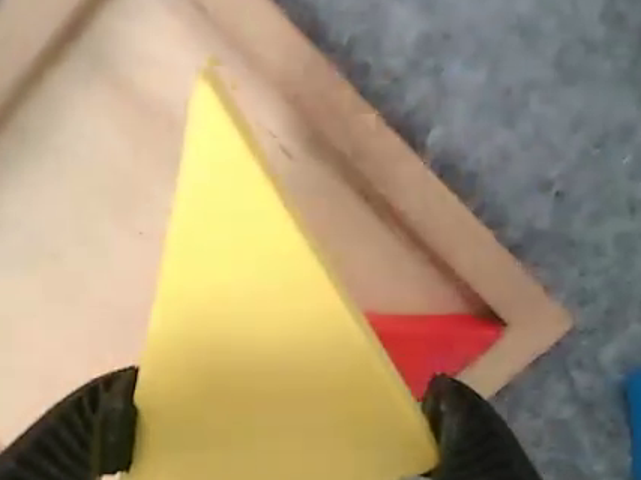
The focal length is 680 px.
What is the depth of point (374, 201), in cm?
13.4
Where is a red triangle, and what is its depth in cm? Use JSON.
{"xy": [427, 345], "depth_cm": 14.0}
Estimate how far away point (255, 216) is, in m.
0.101
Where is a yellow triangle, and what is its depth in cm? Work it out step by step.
Location: (279, 416)
Opposite edges: (150, 327), (396, 374)
Size in the image = √((396 - 150)² + (374 - 327)²) = 250 px
Actual size ≈ 4.1 cm
Distance = focal length · actual size / size in the image = 680 · 4.1 / 250 = 11.2 cm
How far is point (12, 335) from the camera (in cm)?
14.5
